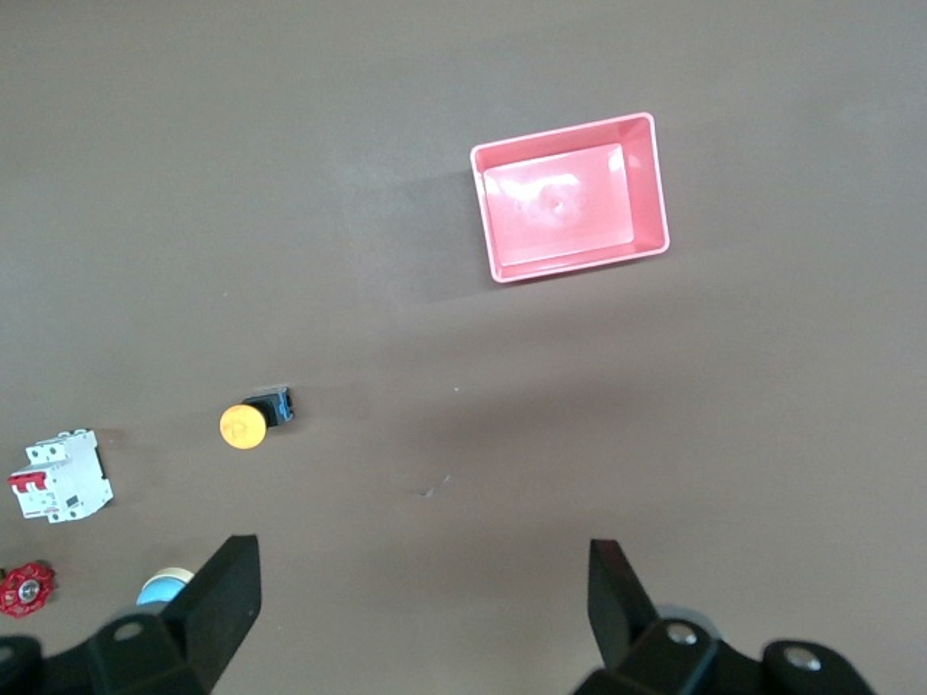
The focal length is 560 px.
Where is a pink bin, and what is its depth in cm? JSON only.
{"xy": [571, 196], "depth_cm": 50.7}
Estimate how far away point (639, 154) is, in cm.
46.4
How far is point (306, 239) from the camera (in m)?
0.520
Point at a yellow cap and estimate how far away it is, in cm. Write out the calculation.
Position in the image: (242, 426)
Opposite edges: (220, 426), (265, 426)
Span in the image = 265 - 220 = 45 px
True span: about 3.8 cm
Depth = focal length * true span / span in the image = 560 * 3.8 / 45 = 47.3 cm
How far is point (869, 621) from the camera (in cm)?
57.6
